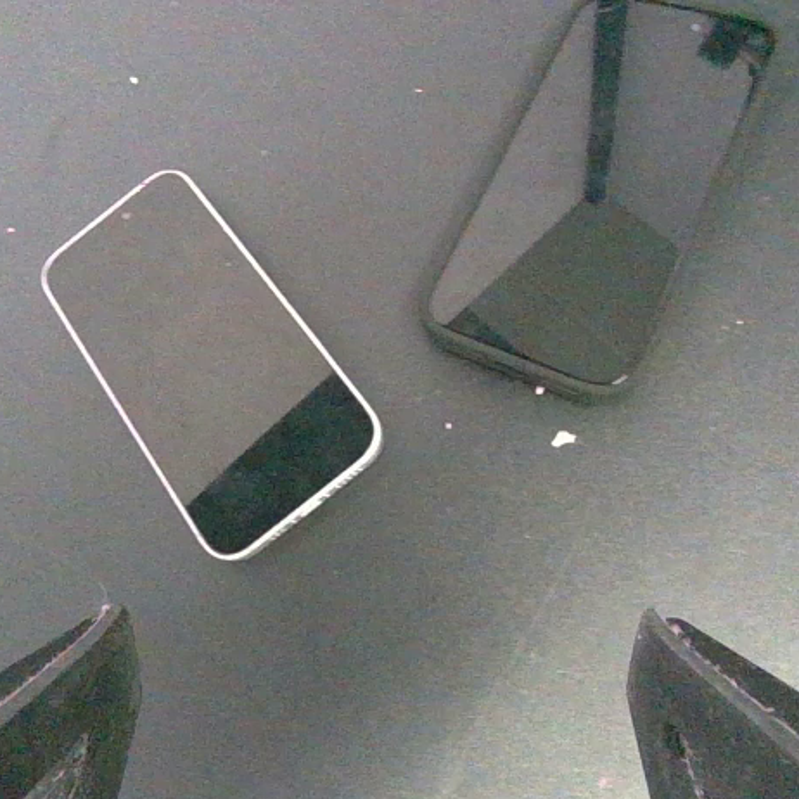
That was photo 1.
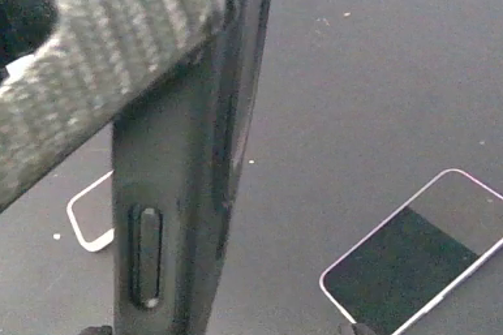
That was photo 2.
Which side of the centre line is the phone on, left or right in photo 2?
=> Right.
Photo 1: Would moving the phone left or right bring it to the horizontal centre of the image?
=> Right.
